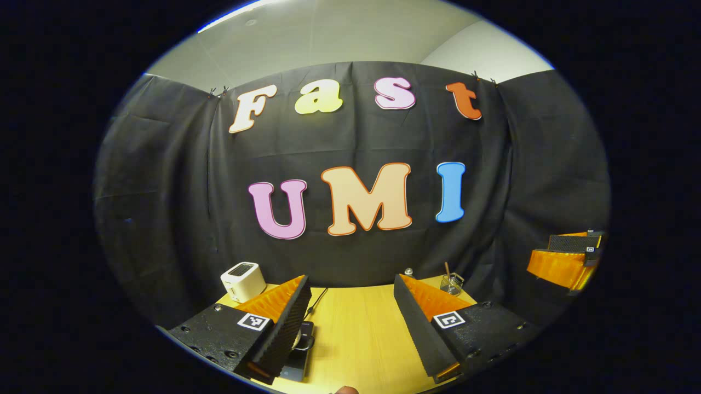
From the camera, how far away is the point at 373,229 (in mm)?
697

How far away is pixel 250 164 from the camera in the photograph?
0.704 meters

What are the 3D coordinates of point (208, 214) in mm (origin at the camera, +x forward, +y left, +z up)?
(716, 781, -86)

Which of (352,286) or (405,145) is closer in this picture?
(405,145)

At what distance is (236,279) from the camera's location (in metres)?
0.542

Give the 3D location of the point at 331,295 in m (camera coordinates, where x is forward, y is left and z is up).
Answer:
(0.684, 0.091, -0.490)

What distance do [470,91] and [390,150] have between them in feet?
1.752

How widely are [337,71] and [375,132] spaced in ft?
1.399

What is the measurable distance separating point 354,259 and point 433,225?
37.7cm

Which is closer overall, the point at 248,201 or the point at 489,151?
the point at 489,151

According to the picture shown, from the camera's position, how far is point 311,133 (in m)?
0.664

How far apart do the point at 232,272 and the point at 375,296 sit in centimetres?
65.7

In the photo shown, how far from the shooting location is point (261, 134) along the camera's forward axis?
68.0cm

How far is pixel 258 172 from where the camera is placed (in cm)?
70.5

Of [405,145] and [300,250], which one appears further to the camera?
[300,250]

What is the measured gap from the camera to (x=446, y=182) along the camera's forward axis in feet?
2.065

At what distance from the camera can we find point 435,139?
0.600 m
